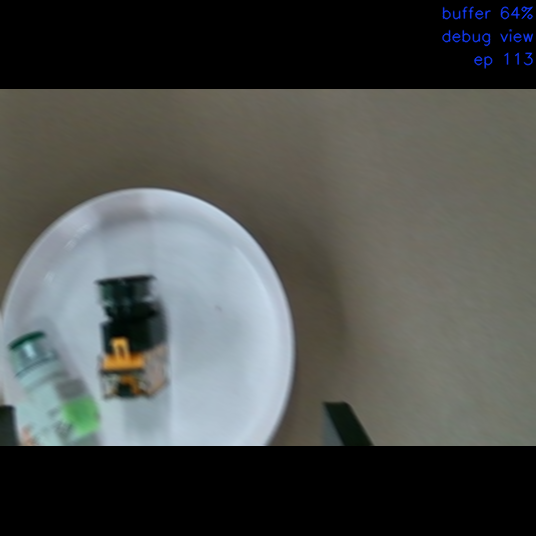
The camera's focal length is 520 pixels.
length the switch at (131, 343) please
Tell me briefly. 2.6 inches, roughly.
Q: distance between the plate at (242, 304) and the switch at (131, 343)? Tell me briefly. Approximately 2.6 inches.
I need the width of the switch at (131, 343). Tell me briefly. Best guess: 1.5 inches.
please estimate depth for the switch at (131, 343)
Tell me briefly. 11.2 inches or so.
